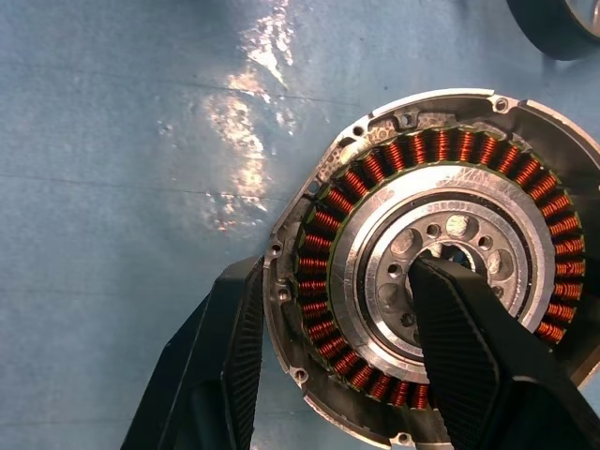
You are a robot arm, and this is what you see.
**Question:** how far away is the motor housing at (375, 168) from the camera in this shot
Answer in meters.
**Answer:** Somewhere near 0.105 meters.

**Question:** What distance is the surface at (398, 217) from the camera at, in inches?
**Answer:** About 4.1 inches.

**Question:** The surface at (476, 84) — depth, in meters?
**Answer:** That's 0.147 meters.

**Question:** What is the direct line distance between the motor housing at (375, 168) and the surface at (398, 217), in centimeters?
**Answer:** ~1.5 centimeters

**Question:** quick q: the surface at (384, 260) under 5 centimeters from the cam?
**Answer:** nope

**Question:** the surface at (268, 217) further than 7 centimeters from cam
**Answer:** yep

